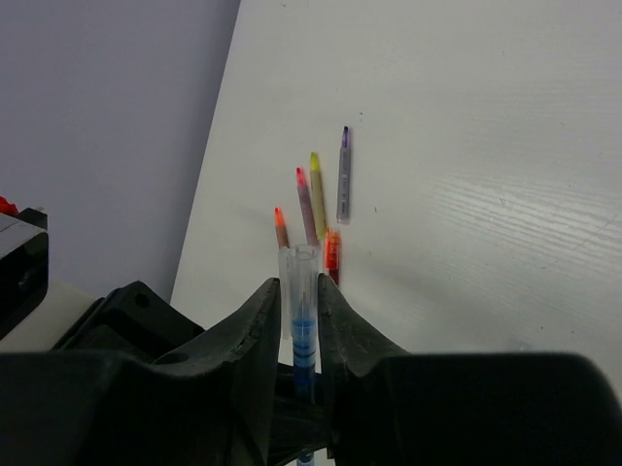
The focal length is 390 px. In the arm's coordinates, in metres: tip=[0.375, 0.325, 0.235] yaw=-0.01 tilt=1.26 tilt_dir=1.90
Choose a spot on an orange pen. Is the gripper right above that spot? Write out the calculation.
Orange pen: pixel (333, 238)
Spot straight below the gripper: (299, 285)
Offset right in the picture ≈ -0.162 m (measured in the arm's xy plane; from this camera angle, the point appears right of the landing spot)
Offset up in the picture ≈ 0.078 m
Picture right, in the arm's axes = (cos(yaw), sin(yaw)) = (cos(-0.01), sin(-0.01)) = (1.000, -0.010)
Picture up, in the arm's axes = (-sin(yaw), cos(yaw)) = (0.010, 1.000)
Move = offset right × picture right + offset up × picture up = -0.162 × (1.000, -0.010) + 0.078 × (0.010, 1.000) = (-0.161, 0.080) m
New position = tip + move = (0.375, 0.325) + (-0.161, 0.080) = (0.214, 0.405) m
Distance to move = √((-0.161)² + 0.080²) = 0.180 m
Lined up (within 0.02 m)? 0.180 ≥ 0.02, so no
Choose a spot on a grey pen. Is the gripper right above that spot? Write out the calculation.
Grey pen: pixel (346, 150)
Spot straight below the gripper: (299, 285)
Offset right in the picture ≈ -0.133 m (measured in the arm's xy plane; from this camera angle, the point appears right of the landing spot)
Offset up in the picture ≈ 0.166 m
Picture right, in the arm's axes = (cos(yaw), sin(yaw)) = (cos(-0.01), sin(-0.01)) = (1.000, -0.010)
Picture up, in the arm's axes = (-sin(yaw), cos(yaw)) = (0.010, 1.000)
Move = offset right × picture right + offset up × picture up = -0.133 × (1.000, -0.010) + 0.166 × (0.010, 1.000) = (-0.131, 0.167) m
New position = tip + move = (0.375, 0.325) + (-0.131, 0.167) = (0.244, 0.492) m
Distance to move = √((-0.131)² + 0.167²) = 0.212 m
Lined up (within 0.02 m)? 0.212 ≥ 0.02, so no
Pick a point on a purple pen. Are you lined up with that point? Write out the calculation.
Purple pen: pixel (303, 188)
Spot straight below the gripper: (299, 285)
Offset right in the picture ≈ -0.202 m
Offset up in the picture ≈ 0.144 m
Picture right, in the arm's axes = (cos(yaw), sin(yaw)) = (cos(-0.01), sin(-0.01)) = (1.000, -0.010)
Picture up, in the arm's axes = (-sin(yaw), cos(yaw)) = (0.010, 1.000)
Move = offset right × picture right + offset up × picture up = -0.202 × (1.000, -0.010) + 0.144 × (0.010, 1.000) = (-0.201, 0.146) m
New position = tip + move = (0.375, 0.325) + (-0.201, 0.146) = (0.174, 0.471) m
Distance to move = √((-0.201)² + 0.146²) = 0.248 m
Lined up (within 0.02 m)? 0.248 ≥ 0.02, so no
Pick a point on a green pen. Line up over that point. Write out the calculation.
Green pen: pixel (314, 164)
Spot straight below the gripper: (299, 285)
Offset right in the picture ≈ -0.182 m (measured in the arm's xy plane; from this camera angle, the point appears right of the landing spot)
Offset up in the picture ≈ 0.167 m
Picture right, in the arm's axes = (cos(yaw), sin(yaw)) = (cos(-0.01), sin(-0.01)) = (1.000, -0.010)
Picture up, in the arm's axes = (-sin(yaw), cos(yaw)) = (0.010, 1.000)
Move = offset right × picture right + offset up × picture up = -0.182 × (1.000, -0.010) + 0.167 × (0.010, 1.000) = (-0.180, 0.169) m
New position = tip + move = (0.375, 0.325) + (-0.180, 0.169) = (0.195, 0.494) m
Distance to move = √((-0.180)² + 0.169²) = 0.247 m
Lined up to begin with (within 0.02 m)? 0.247 ≥ 0.02, so no
